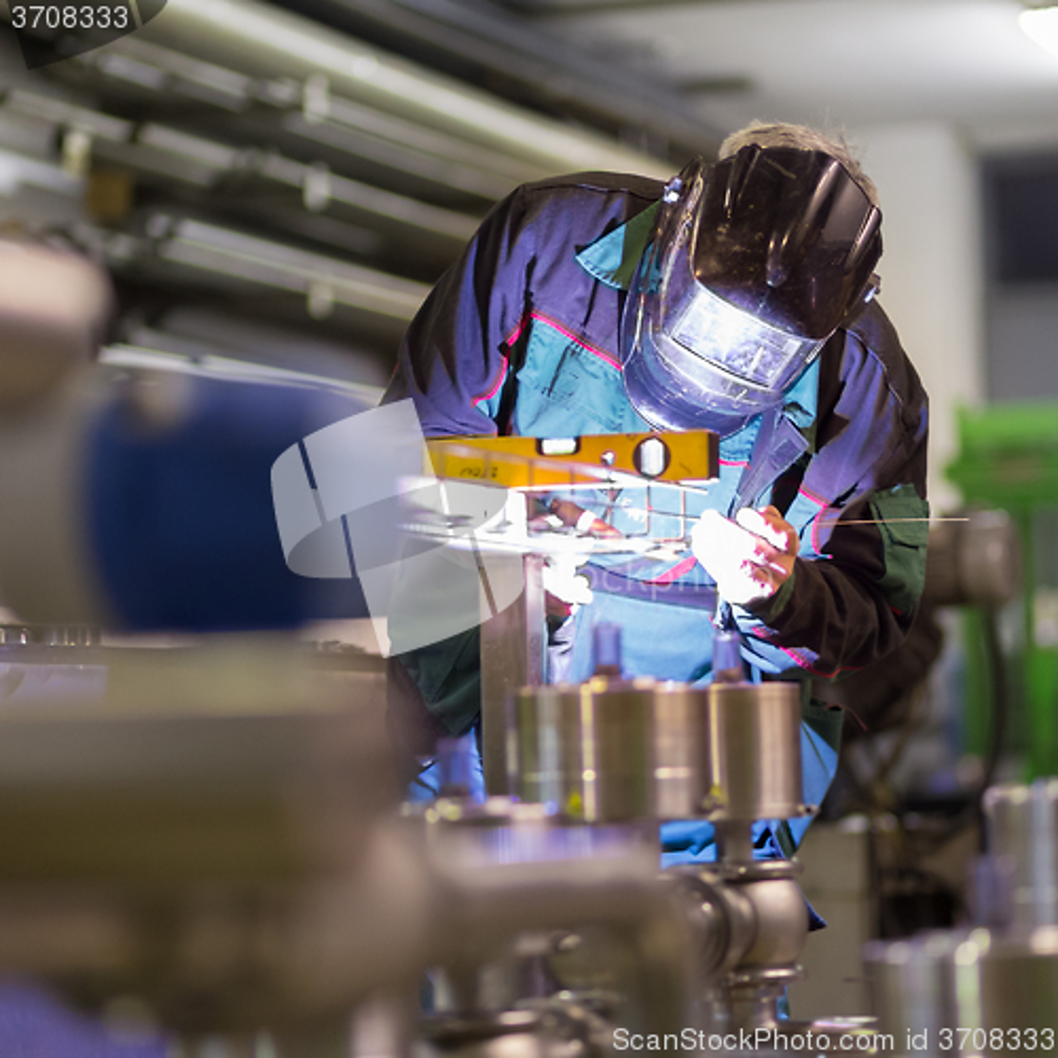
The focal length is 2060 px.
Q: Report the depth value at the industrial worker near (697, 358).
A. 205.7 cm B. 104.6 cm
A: A. 205.7 cm
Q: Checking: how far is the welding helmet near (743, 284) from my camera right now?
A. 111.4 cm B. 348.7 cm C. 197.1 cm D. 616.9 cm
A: C. 197.1 cm
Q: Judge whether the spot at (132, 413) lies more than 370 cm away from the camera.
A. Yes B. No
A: B. No
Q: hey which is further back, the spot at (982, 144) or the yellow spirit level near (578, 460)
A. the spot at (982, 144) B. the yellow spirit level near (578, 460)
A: A. the spot at (982, 144)
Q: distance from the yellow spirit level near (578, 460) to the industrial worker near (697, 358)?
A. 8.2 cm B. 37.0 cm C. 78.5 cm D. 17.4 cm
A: D. 17.4 cm
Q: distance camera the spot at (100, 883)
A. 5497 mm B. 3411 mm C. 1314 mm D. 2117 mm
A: C. 1314 mm
